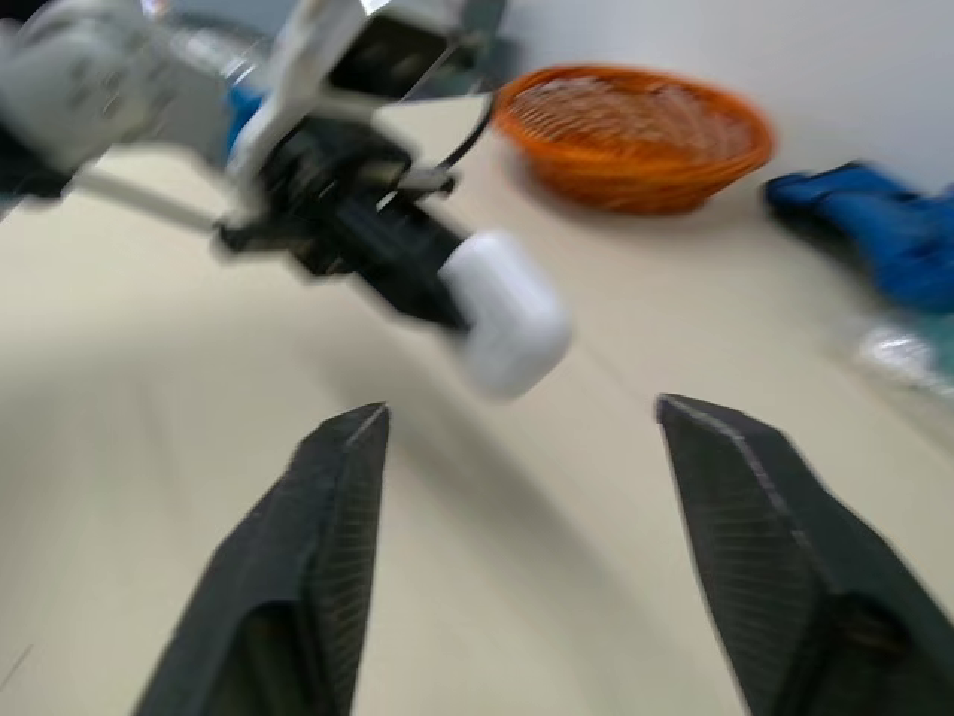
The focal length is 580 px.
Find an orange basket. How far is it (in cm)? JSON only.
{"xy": [617, 137], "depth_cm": 65.7}
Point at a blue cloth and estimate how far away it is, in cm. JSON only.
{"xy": [918, 264], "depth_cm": 40.8}
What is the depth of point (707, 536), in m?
0.08
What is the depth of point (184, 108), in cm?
24.9
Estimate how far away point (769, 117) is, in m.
0.62
